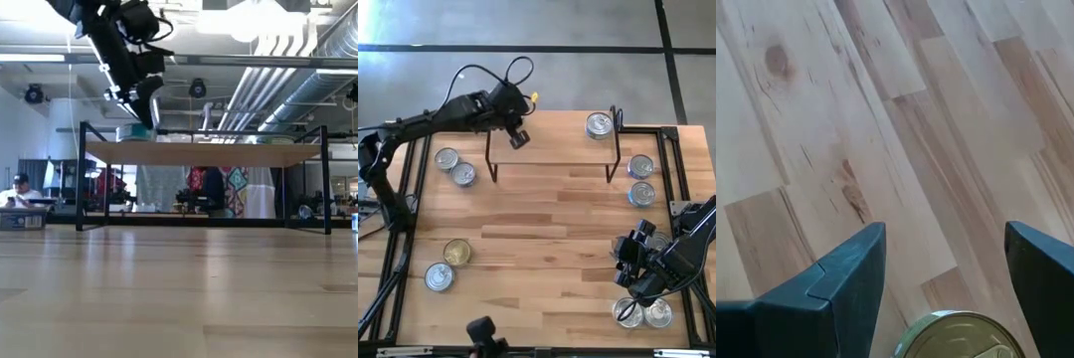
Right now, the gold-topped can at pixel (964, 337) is 11.3 centimeters from the gripper tips.
